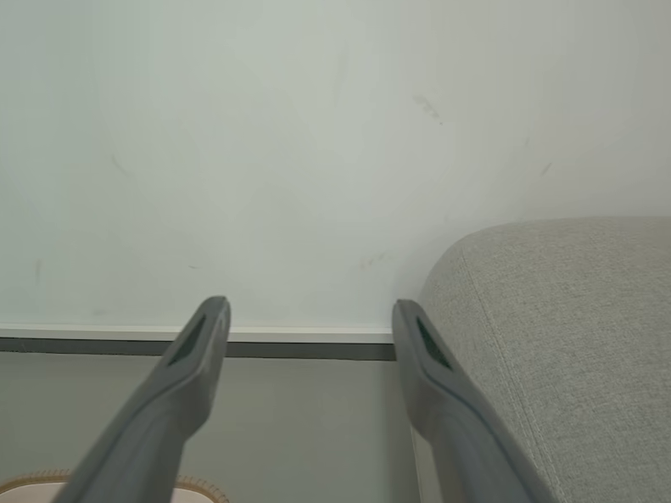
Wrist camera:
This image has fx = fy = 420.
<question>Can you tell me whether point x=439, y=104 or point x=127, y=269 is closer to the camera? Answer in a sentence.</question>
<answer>Point x=439, y=104 sits closer.</answer>
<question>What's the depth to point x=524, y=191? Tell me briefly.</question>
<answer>0.581 meters from the camera.</answer>
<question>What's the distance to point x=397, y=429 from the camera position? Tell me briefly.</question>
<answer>Depth: 0.619 meters.</answer>
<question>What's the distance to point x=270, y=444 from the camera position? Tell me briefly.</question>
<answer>Approximately 0.599 meters.</answer>
